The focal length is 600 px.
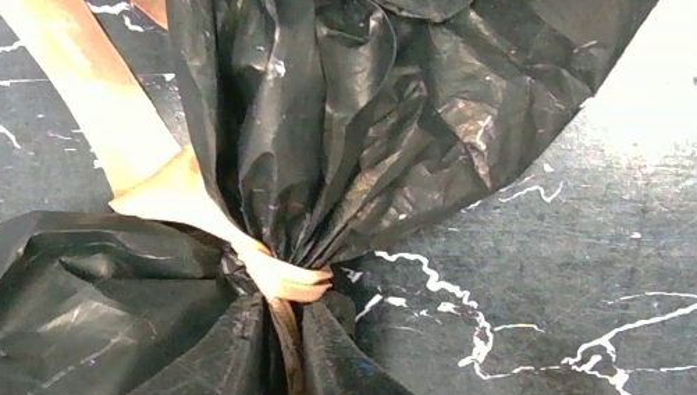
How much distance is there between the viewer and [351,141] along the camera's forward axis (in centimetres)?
13.6

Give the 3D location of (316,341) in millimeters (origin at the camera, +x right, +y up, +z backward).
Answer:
(-6, -27, -112)

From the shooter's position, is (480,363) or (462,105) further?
(480,363)

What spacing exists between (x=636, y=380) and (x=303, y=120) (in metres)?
0.12

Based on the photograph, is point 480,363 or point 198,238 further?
point 480,363

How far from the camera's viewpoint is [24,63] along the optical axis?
19.5 cm

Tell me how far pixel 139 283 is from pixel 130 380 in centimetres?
2.6

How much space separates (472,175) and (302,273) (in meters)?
0.05

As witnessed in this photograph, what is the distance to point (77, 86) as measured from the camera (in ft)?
0.62

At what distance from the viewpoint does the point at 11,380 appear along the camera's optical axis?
11.6 centimetres

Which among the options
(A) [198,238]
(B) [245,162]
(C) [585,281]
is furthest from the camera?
(C) [585,281]

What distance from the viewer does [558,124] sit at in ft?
0.53

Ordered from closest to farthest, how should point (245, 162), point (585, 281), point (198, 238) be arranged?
point (245, 162), point (198, 238), point (585, 281)

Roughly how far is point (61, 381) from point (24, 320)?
0.060 ft

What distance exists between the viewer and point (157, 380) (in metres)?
0.09

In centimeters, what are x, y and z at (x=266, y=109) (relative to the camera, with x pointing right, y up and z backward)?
(-1.7, 1.8, -12.6)

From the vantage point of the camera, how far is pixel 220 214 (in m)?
0.14

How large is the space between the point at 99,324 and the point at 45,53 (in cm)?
10.7

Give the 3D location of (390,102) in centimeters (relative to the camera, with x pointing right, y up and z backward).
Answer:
(0.9, 2.2, -14.1)

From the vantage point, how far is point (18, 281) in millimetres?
131

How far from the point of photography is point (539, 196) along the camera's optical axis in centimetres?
17.2

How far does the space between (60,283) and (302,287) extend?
0.06 meters

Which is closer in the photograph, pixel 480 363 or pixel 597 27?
pixel 597 27
